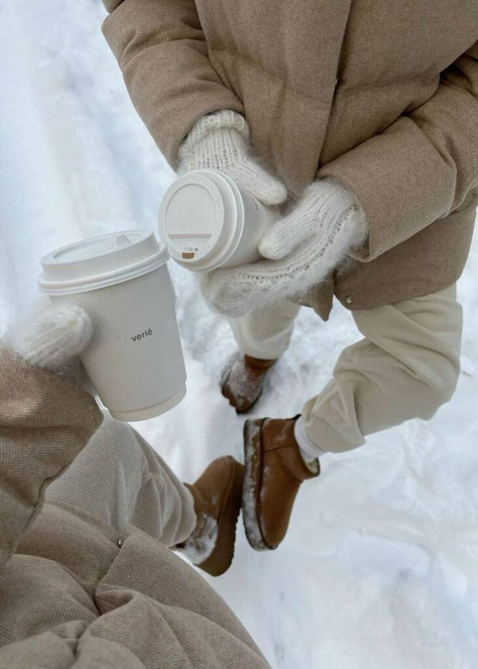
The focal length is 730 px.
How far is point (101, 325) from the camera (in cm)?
57.6
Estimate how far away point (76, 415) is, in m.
0.573
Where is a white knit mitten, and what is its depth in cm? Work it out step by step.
Pixel: (292, 251)
Endpoints: (216, 310), (358, 201)
Apparent span = sqrt((358 - 216)^2 + (310 - 201)^2) = 179 px
Actual span ≈ 16.8 cm
Depth = focal length * actual span / apparent span = 730 * 16.8 / 179 = 68.5 cm
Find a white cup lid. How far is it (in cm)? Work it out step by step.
Pixel: (100, 262)
Endpoints: (38, 279), (165, 249)
Apparent span = sqrt((165 - 38)^2 + (279 - 249)^2) = 130 px
Actual span ≈ 10.2 cm
Depth = focal length * actual span / apparent span = 730 * 10.2 / 130 = 57.3 cm
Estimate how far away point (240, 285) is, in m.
0.696
